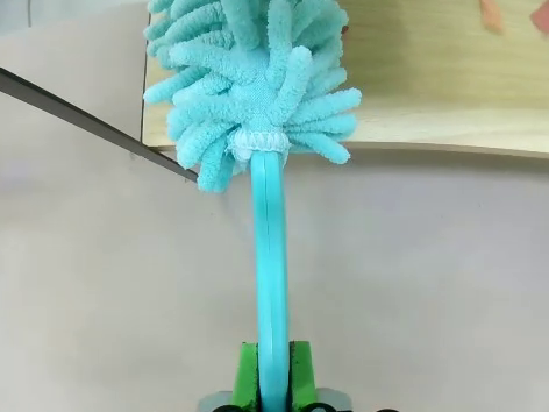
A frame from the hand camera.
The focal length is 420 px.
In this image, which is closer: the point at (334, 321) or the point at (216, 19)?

The point at (216, 19)

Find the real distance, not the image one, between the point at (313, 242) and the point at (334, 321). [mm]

73 mm

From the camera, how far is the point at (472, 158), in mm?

355 mm

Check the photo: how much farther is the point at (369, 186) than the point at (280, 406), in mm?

247 mm

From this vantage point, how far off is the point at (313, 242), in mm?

363 mm

